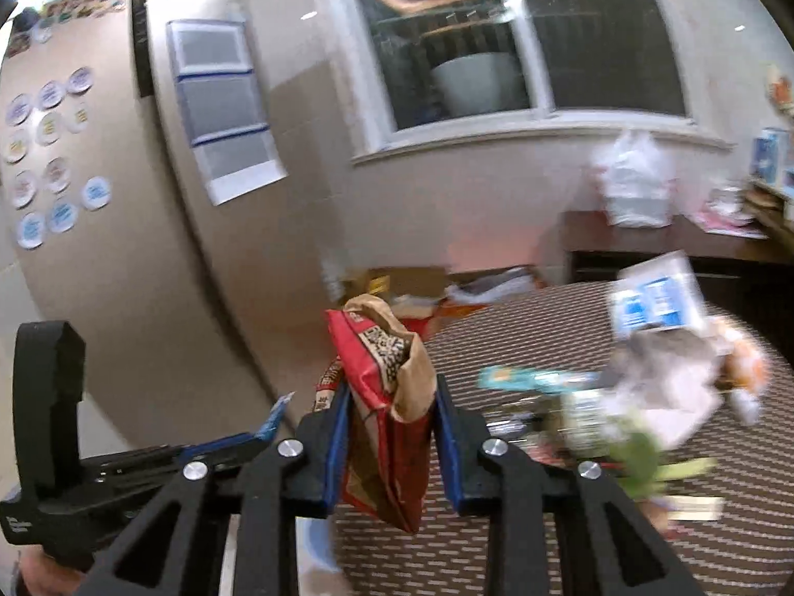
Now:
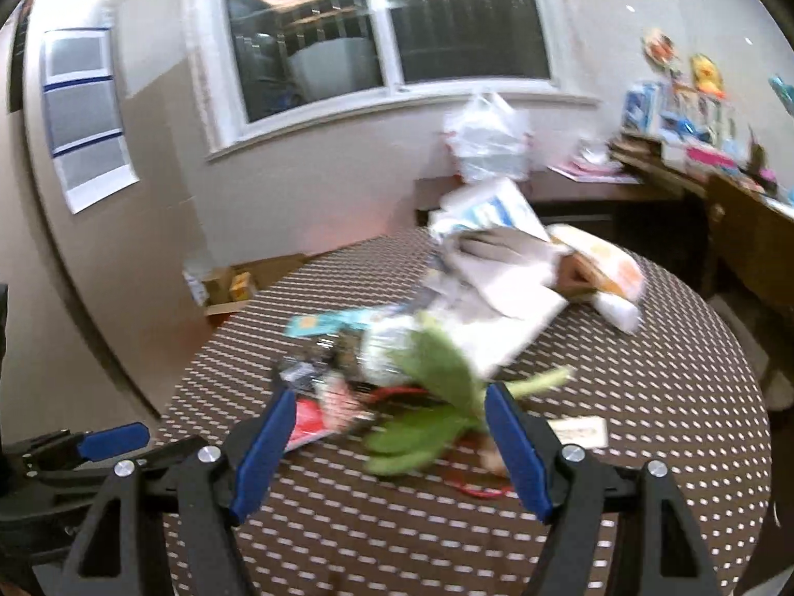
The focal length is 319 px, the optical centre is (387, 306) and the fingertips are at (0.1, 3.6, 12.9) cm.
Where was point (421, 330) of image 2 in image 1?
[636, 431]
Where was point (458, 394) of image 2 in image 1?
[645, 475]
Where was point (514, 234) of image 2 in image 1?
[690, 335]
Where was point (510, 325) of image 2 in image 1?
[682, 416]
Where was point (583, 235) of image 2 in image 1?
[731, 330]
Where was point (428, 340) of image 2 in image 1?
[642, 438]
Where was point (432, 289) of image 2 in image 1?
[620, 370]
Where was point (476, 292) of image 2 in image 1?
[658, 381]
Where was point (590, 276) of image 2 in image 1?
[731, 370]
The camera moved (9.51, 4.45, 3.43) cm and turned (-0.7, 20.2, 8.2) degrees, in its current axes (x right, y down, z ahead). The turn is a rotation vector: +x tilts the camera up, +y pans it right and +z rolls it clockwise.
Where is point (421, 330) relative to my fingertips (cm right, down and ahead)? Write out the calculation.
Same point in image 1: (636, 431)
Lens distortion: too large to triangulate
Estimated depth ≈ 16.0 cm
Right of the camera = (x - centre x) · depth / focal length = (421 - 387) · 16.0 / 319 = 1.7 cm
Down from the camera = (y - centre y) · depth / focal length = (330 - 306) · 16.0 / 319 = 1.2 cm
Offset = (right, down, depth) - fingertips = (1.7, 1.2, 16.0) - (0.1, 3.6, 12.9) = (1.6, -2.4, 3.1) cm
If I closed now, would that point be between the fingertips? no
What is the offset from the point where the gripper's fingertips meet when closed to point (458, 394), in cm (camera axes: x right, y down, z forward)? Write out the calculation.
Same point in image 1: (645, 475)
Lens distortion: too large to triangulate
Estimated depth ≈ 16.5 cm
Right of the camera ≈ 3.9 cm
Down from the camera ≈ 4.8 cm
Offset = (right, down, depth) - fingertips = (3.9, 4.8, 16.5) - (0.1, 3.6, 12.9) = (3.8, 1.2, 3.6) cm
If I closed now, would that point be between the fingertips? no
